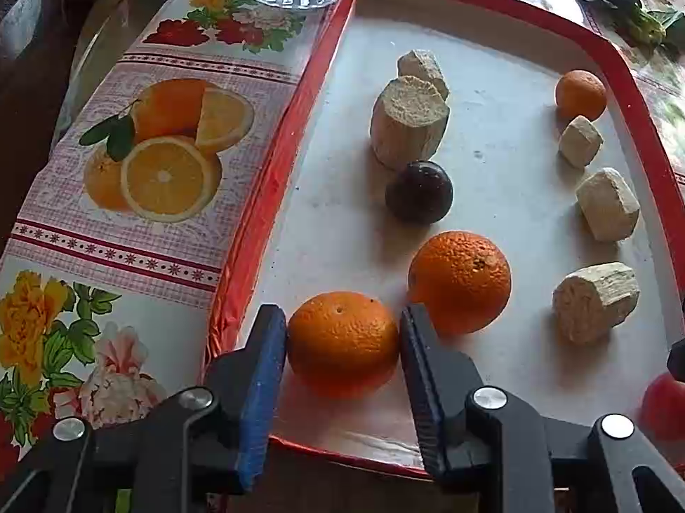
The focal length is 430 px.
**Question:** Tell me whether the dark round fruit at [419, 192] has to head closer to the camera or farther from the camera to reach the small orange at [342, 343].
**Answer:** Closer.

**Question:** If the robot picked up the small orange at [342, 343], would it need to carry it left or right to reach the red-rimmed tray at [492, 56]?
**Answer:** Right.

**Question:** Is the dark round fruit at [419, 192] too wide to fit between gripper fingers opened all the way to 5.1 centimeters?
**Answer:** No.

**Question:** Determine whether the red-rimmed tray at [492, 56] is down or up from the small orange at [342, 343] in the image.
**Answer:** Up.

